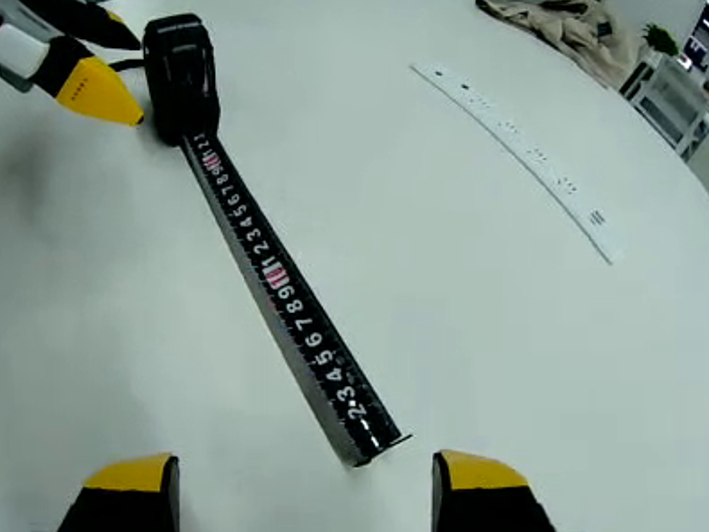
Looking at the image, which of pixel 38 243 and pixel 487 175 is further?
pixel 487 175

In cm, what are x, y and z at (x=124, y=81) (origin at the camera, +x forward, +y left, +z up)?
(28.6, 21.5, 18.2)

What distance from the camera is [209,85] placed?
0.224 m

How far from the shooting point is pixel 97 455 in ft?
0.429

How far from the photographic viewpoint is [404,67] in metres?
0.386

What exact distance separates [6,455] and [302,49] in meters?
0.437

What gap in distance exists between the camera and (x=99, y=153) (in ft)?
0.751

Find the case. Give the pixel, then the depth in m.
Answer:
(178,62), 0.202 m

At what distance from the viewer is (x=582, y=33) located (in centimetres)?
66.7

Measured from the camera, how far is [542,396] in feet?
0.661

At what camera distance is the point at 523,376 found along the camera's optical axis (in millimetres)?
206

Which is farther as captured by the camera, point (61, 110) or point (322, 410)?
point (61, 110)

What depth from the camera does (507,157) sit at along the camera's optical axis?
1.071ft

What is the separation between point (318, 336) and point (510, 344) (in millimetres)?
121

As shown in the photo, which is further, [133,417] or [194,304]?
[194,304]

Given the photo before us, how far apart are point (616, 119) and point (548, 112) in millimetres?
246

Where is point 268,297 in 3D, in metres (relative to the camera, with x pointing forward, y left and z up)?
(0.187, 0.043, -0.016)

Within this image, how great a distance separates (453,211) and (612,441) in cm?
20.1

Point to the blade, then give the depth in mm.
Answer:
(284, 293), 187 mm
